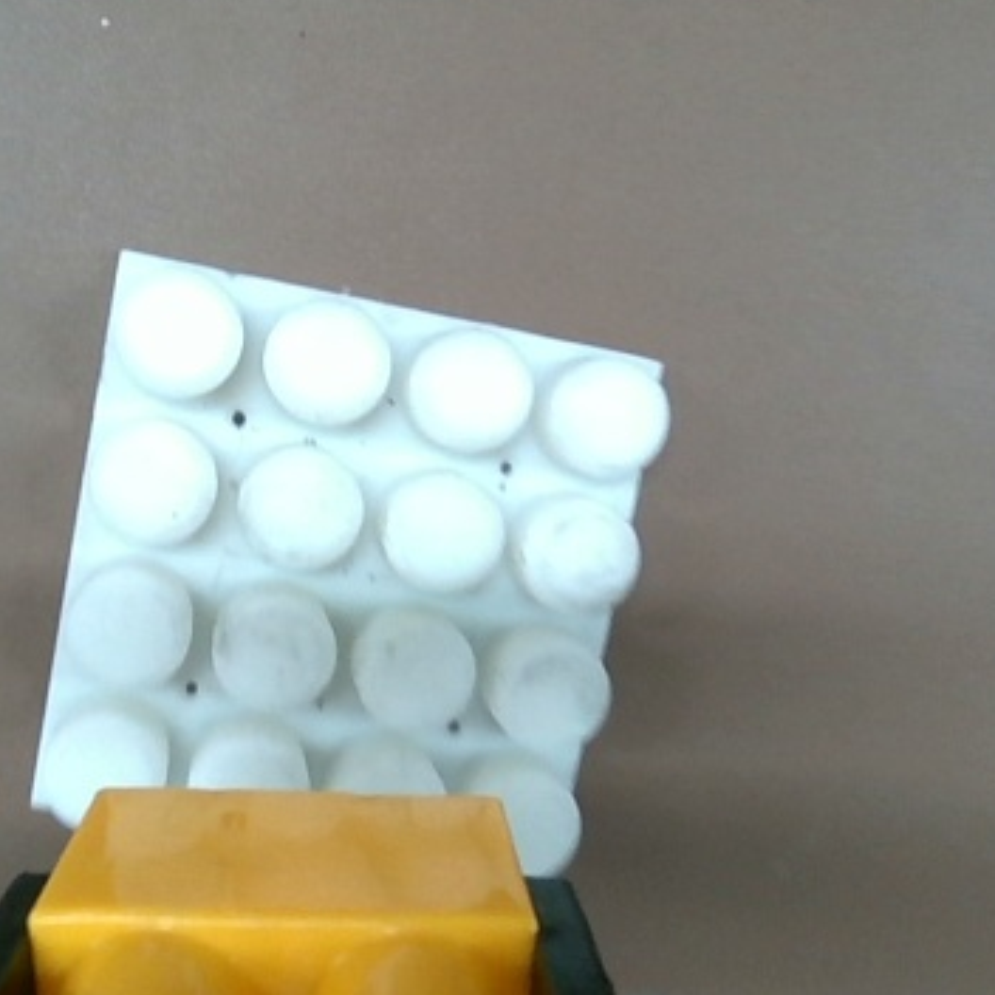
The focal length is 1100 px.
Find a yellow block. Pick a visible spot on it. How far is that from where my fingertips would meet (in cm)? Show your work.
Where the fingertips would meet: pixel (293, 926), depth ≈ 16.4 cm
Yellow block: pixel (301, 965), depth ≈ 13.3 cm
Ahead = object depth - fingertip depth = 13.3 - 16.4 = -3.1 cm
Right of the fingertips ≈ 0.3 cm
Down from the fingertips ≈ -0.7 cm
Total distance = √(ahead² + right² + down²) = √((-3.1)² + 0.3² + (-0.7)²) = 3.2 cm
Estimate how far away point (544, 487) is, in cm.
25.4
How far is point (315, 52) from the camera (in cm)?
24.4
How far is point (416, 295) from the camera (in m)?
0.25
